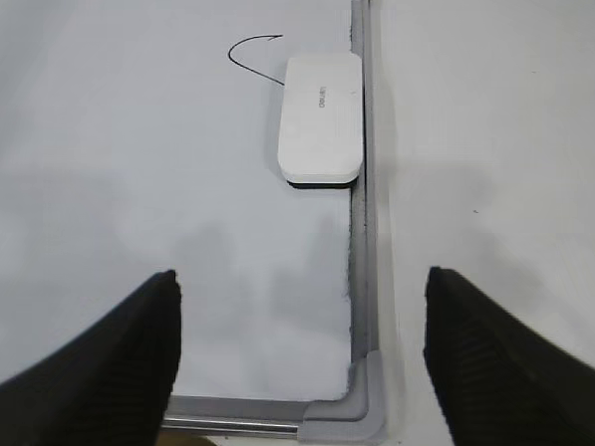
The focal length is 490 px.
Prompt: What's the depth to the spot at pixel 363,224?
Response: 34.6 centimetres.

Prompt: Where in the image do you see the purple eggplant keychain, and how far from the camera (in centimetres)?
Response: I don't see any purple eggplant keychain in this image.

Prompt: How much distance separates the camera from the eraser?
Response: 35.9 centimetres.

